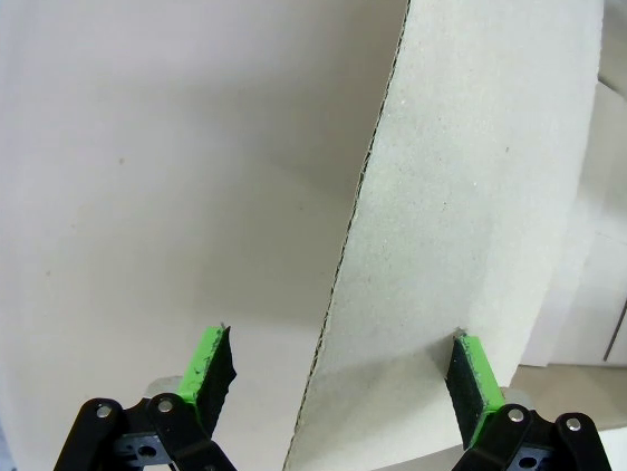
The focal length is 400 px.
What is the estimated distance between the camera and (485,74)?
122 millimetres

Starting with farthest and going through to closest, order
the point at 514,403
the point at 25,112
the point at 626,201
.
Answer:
the point at 626,201 → the point at 25,112 → the point at 514,403

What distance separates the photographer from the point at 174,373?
0.273m

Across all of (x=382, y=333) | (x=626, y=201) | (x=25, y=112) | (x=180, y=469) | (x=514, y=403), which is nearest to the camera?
(x=180, y=469)

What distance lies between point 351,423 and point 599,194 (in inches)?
11.39

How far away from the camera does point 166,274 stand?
259 mm

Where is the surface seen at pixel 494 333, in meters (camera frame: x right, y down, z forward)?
(0.076, 0.041, 0.155)

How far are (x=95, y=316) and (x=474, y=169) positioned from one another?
0.260 metres

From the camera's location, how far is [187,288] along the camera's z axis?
26.3 cm

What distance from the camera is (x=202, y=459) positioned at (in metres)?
0.079

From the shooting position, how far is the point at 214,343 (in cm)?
12.8

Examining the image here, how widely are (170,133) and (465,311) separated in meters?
0.202

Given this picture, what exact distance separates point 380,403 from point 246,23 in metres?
0.230

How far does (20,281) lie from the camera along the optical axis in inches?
9.68

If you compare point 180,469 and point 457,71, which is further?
point 457,71

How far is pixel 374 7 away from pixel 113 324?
0.285 meters

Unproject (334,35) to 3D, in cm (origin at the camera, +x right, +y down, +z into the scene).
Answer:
(1.4, -13.1, 24.2)

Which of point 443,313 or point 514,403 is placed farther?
point 443,313

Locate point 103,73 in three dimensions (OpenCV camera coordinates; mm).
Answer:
(-138, -108, 228)

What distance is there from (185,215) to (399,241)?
17.0 centimetres

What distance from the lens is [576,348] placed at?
31.0 centimetres

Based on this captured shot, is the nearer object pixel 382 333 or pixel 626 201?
pixel 382 333

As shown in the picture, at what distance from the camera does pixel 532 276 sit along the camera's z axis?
0.156 metres
